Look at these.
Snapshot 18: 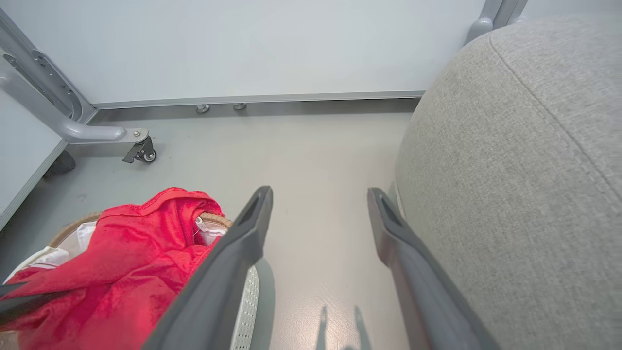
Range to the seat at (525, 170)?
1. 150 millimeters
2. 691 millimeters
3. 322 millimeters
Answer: 1.
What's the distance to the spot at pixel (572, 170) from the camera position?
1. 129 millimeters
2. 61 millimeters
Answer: 1.
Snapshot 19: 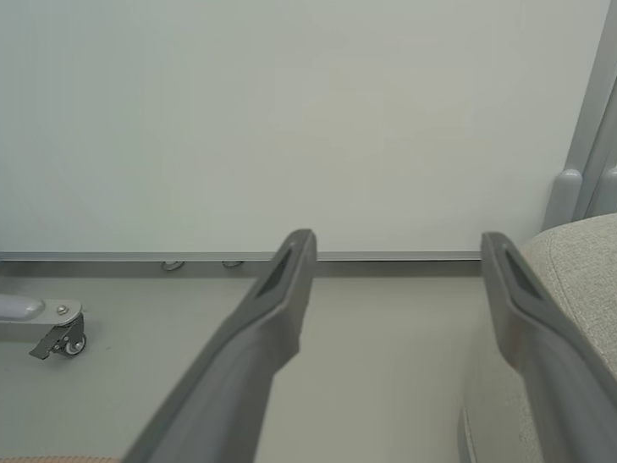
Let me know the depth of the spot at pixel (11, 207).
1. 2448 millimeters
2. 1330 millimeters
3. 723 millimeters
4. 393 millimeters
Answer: 3.
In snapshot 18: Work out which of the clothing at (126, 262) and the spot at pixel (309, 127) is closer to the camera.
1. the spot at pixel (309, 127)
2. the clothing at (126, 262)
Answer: 2.
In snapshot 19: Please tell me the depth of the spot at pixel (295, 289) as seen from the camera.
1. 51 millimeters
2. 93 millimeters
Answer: 2.
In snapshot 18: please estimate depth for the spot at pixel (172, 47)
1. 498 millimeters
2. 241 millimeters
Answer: 1.
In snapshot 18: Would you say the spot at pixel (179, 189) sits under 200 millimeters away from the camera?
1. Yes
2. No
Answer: 2.
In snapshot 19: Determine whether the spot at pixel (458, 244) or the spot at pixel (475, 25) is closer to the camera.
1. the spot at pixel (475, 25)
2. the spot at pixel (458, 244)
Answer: 1.
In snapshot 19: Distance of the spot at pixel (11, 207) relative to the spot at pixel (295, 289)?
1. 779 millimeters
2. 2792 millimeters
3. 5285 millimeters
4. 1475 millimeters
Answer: 1.
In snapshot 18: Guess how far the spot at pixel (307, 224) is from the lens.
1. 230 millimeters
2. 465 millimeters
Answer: 2.
